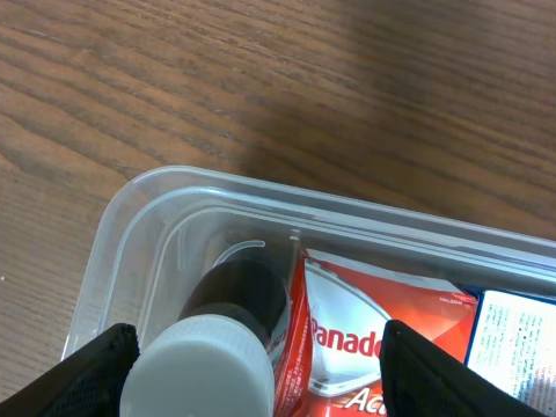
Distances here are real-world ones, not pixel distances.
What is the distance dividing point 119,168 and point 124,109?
3.1cm

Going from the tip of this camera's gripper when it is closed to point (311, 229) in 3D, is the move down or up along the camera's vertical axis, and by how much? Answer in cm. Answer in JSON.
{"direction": "up", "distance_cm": 2.3}

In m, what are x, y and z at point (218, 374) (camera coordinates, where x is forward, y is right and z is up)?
(0.068, -0.011, -0.030)

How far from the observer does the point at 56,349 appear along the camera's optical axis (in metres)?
0.179

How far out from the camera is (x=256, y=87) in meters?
0.193

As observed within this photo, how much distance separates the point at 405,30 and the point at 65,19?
0.179 meters

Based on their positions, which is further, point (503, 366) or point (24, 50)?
point (24, 50)

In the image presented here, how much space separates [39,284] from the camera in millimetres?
180

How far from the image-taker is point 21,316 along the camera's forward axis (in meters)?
0.179

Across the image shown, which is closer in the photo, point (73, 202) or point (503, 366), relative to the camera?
point (503, 366)

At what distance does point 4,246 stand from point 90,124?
0.077 metres

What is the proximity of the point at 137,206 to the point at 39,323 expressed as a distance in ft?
0.251

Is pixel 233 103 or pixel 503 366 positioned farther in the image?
pixel 233 103

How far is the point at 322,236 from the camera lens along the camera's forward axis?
0.612ft

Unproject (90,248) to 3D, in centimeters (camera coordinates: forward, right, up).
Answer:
(18.3, -9.5, -2.0)

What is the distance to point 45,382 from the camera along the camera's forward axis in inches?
2.43

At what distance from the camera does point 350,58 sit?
19.6cm

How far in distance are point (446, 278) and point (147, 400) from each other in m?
0.160

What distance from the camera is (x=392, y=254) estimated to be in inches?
7.40

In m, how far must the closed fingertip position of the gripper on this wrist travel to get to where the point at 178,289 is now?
0.099

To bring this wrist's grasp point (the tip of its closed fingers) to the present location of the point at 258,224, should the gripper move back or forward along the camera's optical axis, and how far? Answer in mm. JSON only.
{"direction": "forward", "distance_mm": 91}

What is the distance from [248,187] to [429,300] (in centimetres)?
9.5

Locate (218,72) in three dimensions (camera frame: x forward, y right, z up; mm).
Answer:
(192, -31, 70)

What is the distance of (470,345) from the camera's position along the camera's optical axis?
156mm

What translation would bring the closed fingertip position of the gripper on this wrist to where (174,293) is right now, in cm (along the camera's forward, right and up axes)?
(8.9, -4.3, -0.8)
